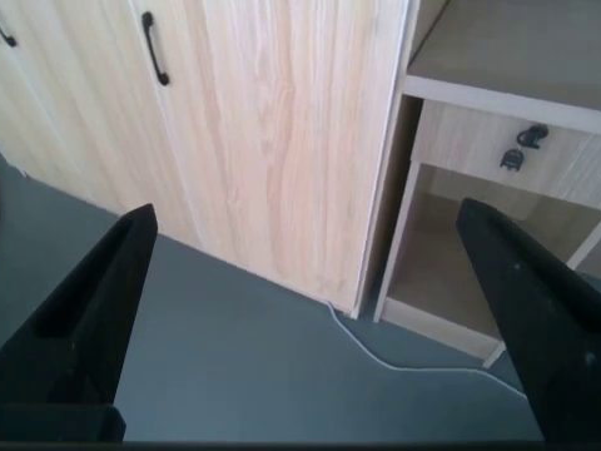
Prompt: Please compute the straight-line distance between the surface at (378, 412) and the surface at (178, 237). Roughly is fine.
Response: 645 mm

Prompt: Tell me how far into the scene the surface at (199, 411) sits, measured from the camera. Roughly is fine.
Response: 895 mm

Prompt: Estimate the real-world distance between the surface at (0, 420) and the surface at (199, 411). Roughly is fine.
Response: 931 mm

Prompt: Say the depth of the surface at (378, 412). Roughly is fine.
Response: 918 mm

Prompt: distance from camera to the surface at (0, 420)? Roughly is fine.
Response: 62 mm

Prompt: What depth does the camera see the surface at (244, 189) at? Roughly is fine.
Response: 831 mm

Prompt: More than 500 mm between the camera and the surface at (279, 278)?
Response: yes

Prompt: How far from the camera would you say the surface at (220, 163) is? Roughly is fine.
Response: 805 mm

